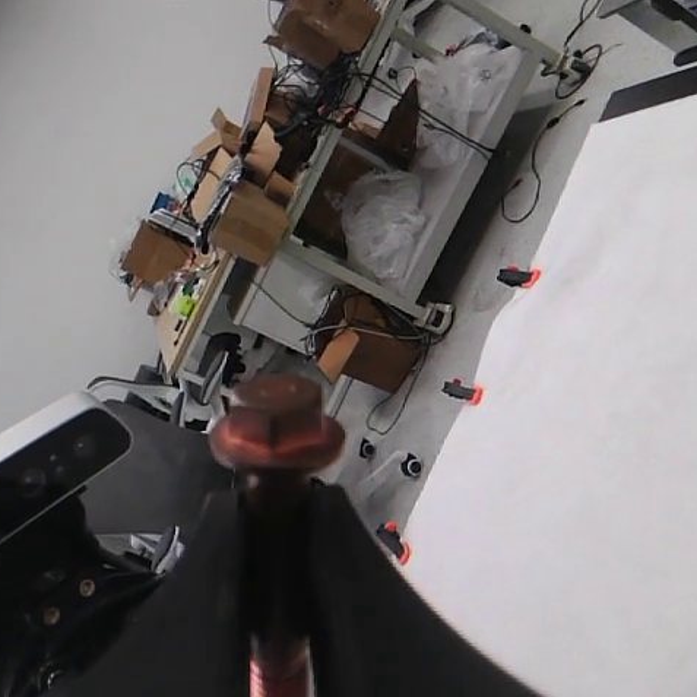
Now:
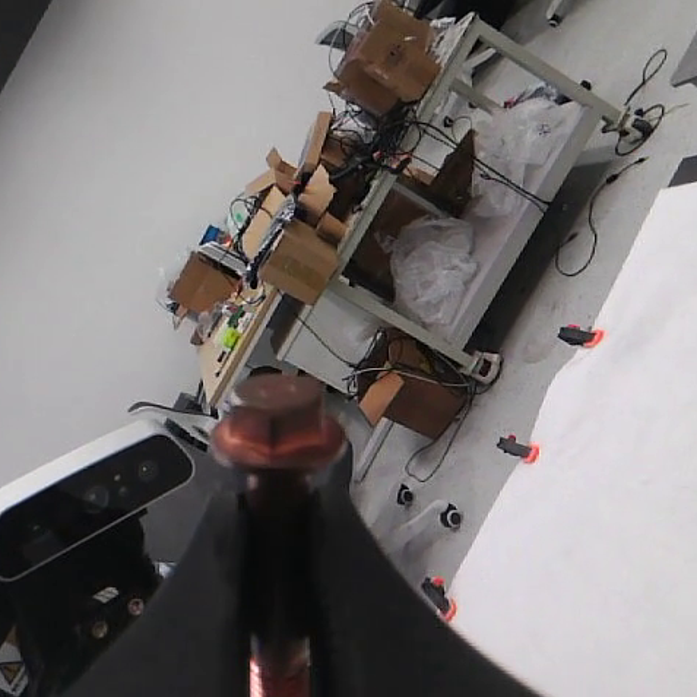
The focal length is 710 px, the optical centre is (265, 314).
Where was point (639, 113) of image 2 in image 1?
[577, 54]
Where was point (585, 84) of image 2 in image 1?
[524, 27]
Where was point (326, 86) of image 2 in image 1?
[266, 40]
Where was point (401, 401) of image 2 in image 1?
[358, 357]
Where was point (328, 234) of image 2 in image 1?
[276, 194]
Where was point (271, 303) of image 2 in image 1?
[224, 268]
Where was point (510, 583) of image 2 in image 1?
[458, 524]
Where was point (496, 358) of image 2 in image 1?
[448, 309]
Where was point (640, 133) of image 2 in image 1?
[579, 75]
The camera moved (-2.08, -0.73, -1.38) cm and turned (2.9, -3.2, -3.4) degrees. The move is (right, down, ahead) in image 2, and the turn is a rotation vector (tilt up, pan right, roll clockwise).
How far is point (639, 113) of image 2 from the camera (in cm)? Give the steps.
Same point in image 1: (577, 54)
Lens distortion: small
Without the rotation = (577, 54) rotated by (-2.9, 3.2, 3.4) degrees = (634, 108)
Parallax in x = 634 − 639 = -5 px, too small to triangulate
Depth ≈ 233.0 cm
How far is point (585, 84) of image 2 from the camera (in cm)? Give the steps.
Same point in image 1: (524, 27)
Lens distortion: small
Without the rotation = (524, 27) rotated by (-2.9, 3.2, 3.4) degrees = (580, 79)
Parallax in x = 580 − 585 = -5 px, too small to triangulate
Depth ≈ 280.0 cm
